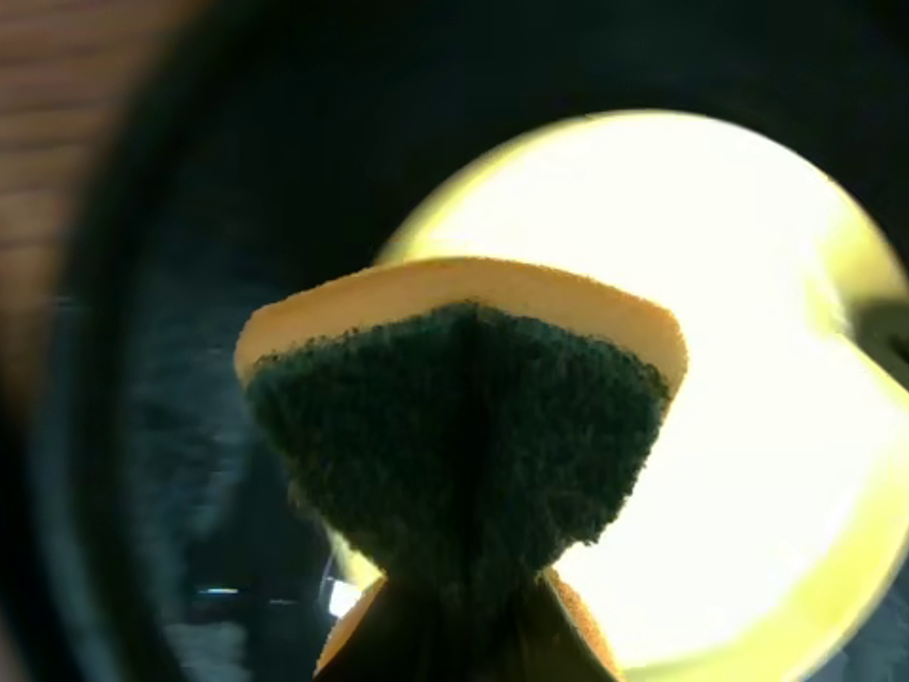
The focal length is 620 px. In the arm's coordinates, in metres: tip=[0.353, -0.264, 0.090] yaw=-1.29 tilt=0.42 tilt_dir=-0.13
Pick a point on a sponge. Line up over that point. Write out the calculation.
Sponge: pixel (463, 427)
Going straight down, the gripper lands at: (462, 560)
Offset right in the picture ≈ -0.004 m
Offset up in the picture ≈ 0.025 m
Picture right, in the arm's axes = (cos(yaw), sin(yaw)) = (cos(-1.29), sin(-1.29)) = (0.277, -0.961)
Picture up, in the arm's axes = (-sin(yaw), cos(yaw)) = (0.961, 0.277)
Move = offset right * picture right + offset up * picture up = -0.004 * (0.277, -0.961) + 0.025 * (0.961, 0.277) = (0.023, 0.011) m
New position = tip + move = (0.353, -0.264) + (0.023, 0.011) = (0.376, -0.253) m
Length of the move = sqrt(0.023^2 + 0.011^2) = 0.025 m
Lined up already (within 0.02 m)? 0.025 >= 0.02, so no
